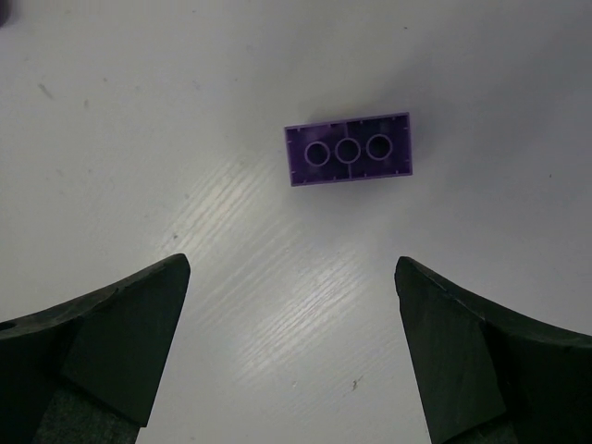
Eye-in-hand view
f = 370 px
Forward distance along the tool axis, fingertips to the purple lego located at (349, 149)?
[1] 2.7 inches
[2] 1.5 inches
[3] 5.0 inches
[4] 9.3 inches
1
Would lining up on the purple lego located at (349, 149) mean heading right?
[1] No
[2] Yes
2
